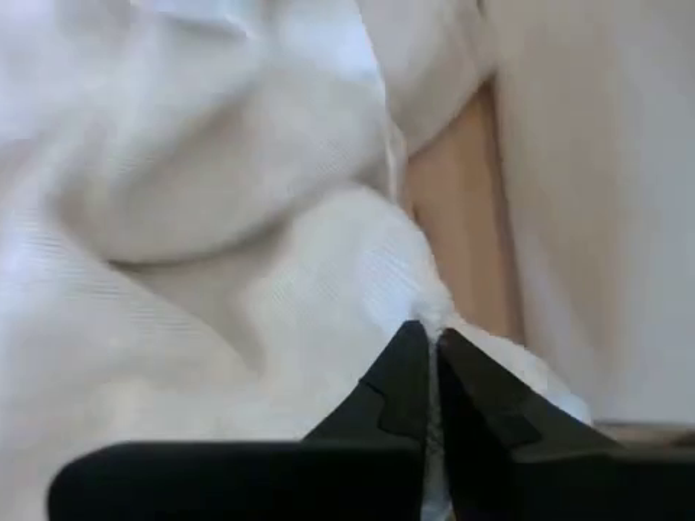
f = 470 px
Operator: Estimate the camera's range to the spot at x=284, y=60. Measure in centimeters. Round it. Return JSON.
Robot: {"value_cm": 25}
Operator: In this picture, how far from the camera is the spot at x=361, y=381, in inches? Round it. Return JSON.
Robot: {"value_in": 3}
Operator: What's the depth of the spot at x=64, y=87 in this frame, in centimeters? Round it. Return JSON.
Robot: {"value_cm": 25}
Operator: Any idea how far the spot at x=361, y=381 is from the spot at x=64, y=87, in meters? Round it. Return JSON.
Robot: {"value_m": 0.26}
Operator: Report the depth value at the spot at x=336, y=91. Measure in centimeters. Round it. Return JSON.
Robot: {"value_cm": 24}
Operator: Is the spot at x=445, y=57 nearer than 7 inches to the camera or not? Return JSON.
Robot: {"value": false}
